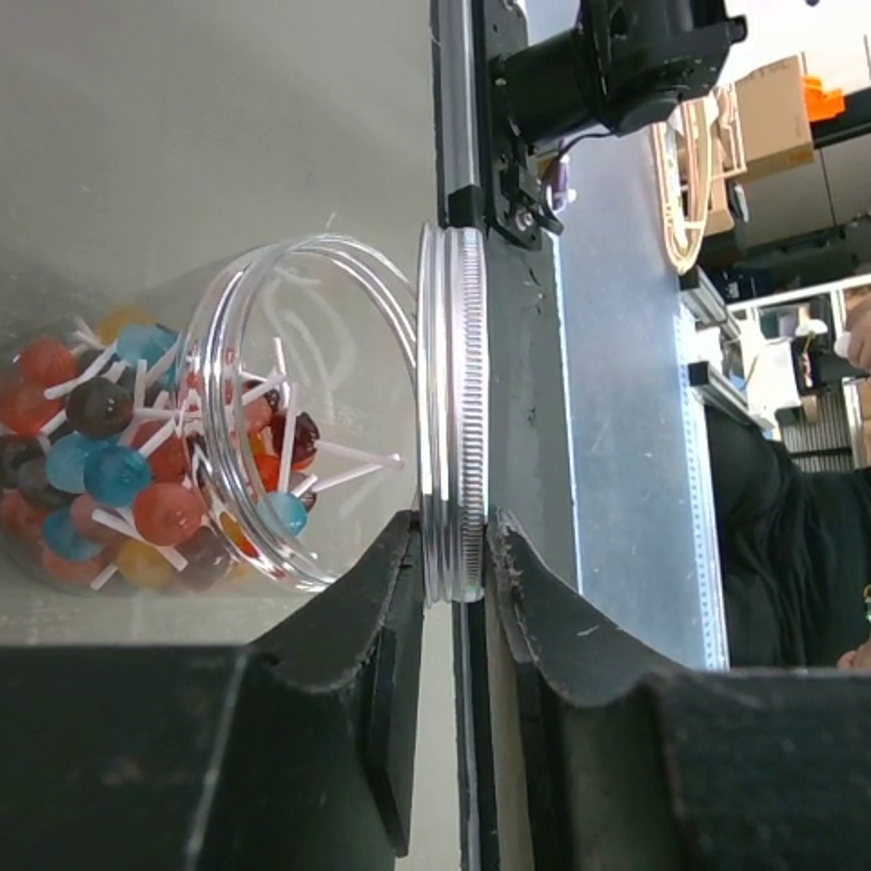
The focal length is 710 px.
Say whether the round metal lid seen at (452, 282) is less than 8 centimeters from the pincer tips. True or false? True.
